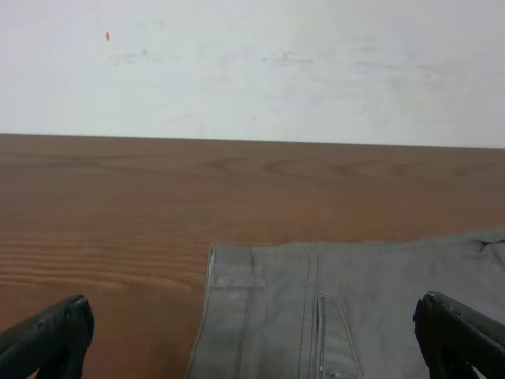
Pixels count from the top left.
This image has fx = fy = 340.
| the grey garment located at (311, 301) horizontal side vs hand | right |
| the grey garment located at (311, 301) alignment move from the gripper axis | right 5 cm, down 15 cm |
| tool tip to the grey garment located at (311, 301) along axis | 16 cm |
